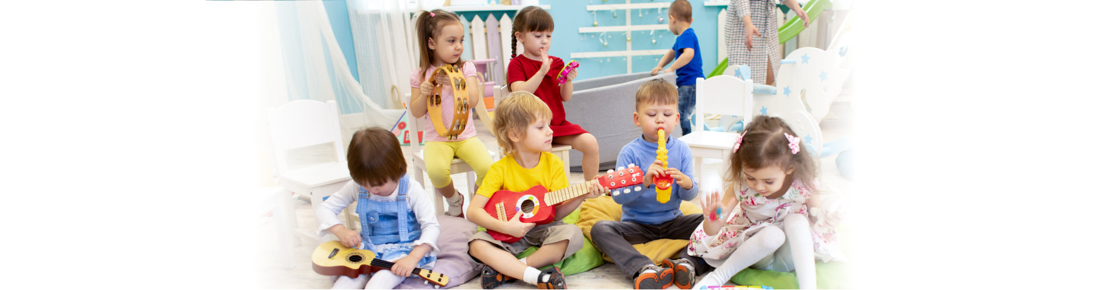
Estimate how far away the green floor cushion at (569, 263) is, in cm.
156.4
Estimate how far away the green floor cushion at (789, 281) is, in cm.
139.1
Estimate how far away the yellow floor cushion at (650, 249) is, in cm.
178.5
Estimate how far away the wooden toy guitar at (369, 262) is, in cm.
142.2
